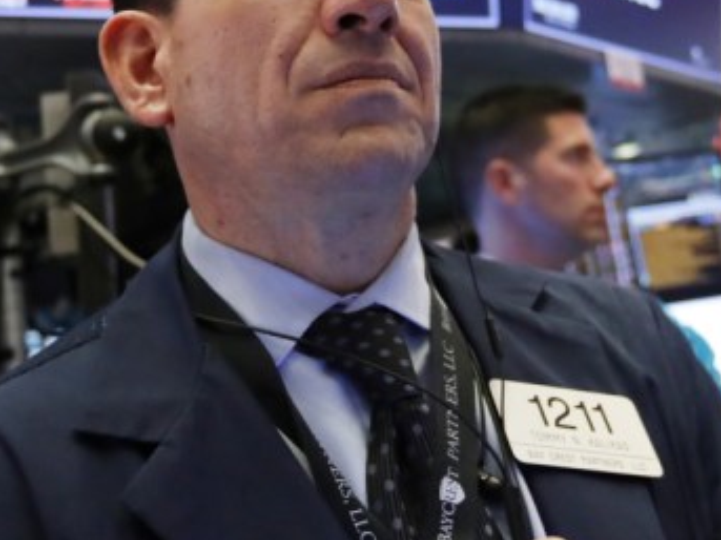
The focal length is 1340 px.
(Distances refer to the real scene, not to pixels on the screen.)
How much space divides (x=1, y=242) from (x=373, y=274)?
106cm

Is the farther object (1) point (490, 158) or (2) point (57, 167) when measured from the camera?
(1) point (490, 158)

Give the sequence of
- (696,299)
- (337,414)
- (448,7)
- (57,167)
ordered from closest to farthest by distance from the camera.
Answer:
(337,414) < (57,167) < (448,7) < (696,299)

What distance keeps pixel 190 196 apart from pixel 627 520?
0.55 meters

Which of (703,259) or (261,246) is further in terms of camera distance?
(703,259)

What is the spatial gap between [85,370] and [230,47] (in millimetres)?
348

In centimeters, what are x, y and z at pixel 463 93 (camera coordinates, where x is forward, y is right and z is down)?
(331, 26, -44)

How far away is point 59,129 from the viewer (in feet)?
7.14

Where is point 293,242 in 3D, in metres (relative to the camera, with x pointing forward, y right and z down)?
(1.30, -0.06, -0.03)

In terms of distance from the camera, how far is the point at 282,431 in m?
1.17

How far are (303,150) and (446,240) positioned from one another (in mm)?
2136

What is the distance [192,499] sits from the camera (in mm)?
1068

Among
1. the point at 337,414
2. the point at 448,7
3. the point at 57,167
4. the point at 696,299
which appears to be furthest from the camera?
the point at 696,299

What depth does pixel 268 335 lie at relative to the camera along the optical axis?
4.02ft

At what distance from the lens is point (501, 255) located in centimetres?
320

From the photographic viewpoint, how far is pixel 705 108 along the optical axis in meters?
3.66

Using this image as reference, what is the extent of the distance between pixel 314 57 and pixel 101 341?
0.33 metres

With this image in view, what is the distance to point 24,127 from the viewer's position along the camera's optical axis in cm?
285

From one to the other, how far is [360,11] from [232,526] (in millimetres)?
507

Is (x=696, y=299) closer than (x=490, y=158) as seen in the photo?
No

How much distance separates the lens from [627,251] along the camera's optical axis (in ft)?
13.1

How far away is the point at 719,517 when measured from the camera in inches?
52.0

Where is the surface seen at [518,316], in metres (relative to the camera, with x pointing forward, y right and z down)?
(1.39, 0.16, 0.05)
